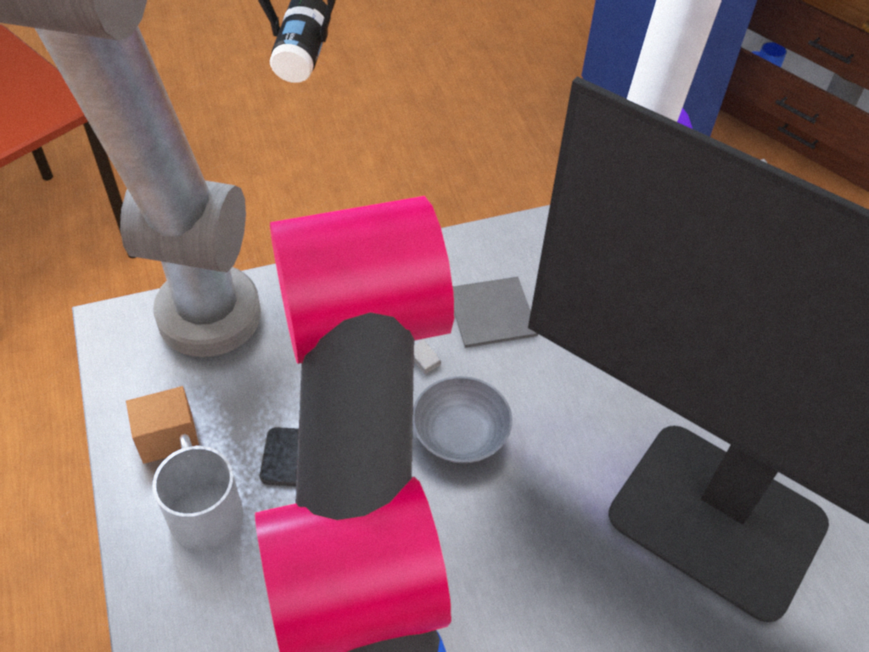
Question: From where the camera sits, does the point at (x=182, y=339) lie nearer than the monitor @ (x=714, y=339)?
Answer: Nope

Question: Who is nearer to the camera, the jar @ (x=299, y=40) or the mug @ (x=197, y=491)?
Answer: The mug

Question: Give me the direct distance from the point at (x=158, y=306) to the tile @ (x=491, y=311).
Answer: ~441 mm

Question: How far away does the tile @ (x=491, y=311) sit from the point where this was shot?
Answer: ~1275 mm

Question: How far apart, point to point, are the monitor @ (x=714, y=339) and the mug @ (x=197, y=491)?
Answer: ~610 mm

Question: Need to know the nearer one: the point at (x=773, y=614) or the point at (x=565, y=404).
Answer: The point at (x=773, y=614)

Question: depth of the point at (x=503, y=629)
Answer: ~1016 mm

